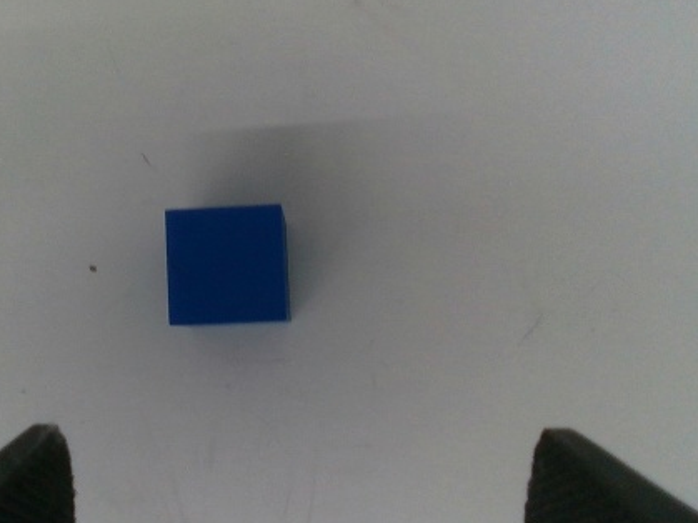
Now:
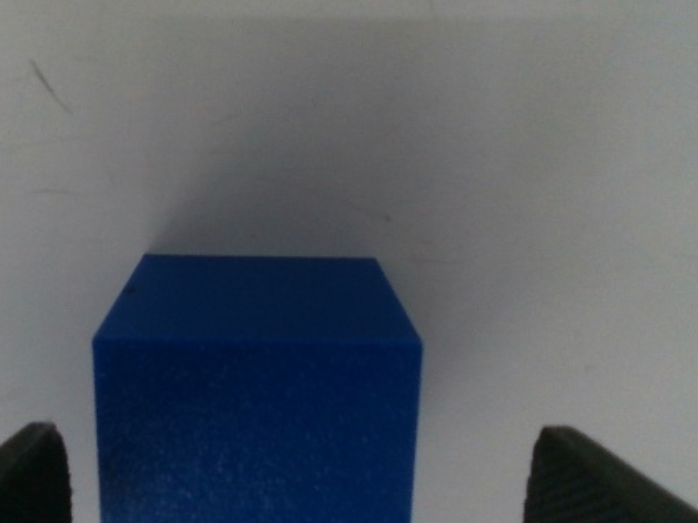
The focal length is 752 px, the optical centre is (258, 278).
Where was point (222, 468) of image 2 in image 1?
[231, 272]
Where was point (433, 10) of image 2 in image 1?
[318, 124]
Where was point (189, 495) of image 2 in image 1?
[218, 285]
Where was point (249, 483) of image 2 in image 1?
[242, 278]
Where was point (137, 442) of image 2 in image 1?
[198, 262]
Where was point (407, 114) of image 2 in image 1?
[312, 165]
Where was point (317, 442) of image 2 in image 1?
[268, 259]
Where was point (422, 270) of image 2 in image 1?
[326, 233]
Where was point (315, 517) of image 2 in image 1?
[269, 291]
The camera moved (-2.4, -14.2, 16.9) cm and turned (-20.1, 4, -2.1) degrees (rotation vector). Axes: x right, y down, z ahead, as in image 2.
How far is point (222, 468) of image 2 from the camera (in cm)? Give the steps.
In image 1: (231, 272)
Lens distortion: small
With the camera's turn undone = (231, 272) rotated by (20.1, -4, 2.1) degrees = (179, -7)
Parallax in y = -7 - 468 = -475 px
Pixels from centre = -7 - 278 = -285 px
Depth = (focal length * move down - pixels from centre * move ahead) / parallax = (752 * (-14.2) - (-285) * 16.9) / (-475) = (-10678.4 - (-4816.5)) / (-475) = -5861.9 / (-475) = 12.3 cm
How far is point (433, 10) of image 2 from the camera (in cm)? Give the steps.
In image 1: (318, 124)
Lens distortion: small
With the camera's turn undone = (318, 124) rotated by (20.1, -4, 2.1) degrees = (282, -183)
Parallax in y = -183 - 10 = -193 px
Pixels from centre = -183 - 278 = -461 px
Depth = (focal length * move down - pixels from centre * move ahead) / parallax = (752 * (-14.2) - (-461) * 16.9) / (-193) = (-10678.4 - (-7790.9)) / (-193) = -2887.5 / (-193) = 15.0 cm
